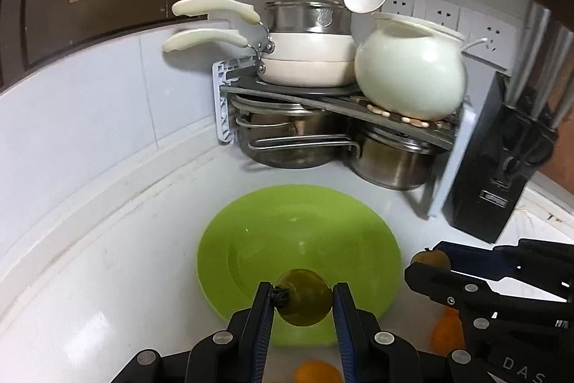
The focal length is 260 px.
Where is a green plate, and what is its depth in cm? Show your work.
Pixel: (276, 229)
Endpoints: (197, 253), (399, 249)
Apparent size = √((399 − 197)² + (253 − 249)²) = 202 px
Actual size ≈ 22.2 cm
Distance = focal length × actual size ÷ apparent size = 260 × 22.2 ÷ 202 = 28.6 cm
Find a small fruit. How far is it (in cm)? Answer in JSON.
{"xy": [318, 379], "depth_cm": 16.8}
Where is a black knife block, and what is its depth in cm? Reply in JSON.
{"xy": [507, 146], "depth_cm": 22.8}
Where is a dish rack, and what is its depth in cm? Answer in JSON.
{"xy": [454, 138], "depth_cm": 26.5}
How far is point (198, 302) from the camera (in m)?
0.238
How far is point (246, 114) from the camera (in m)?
0.373
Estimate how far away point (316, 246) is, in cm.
29.6
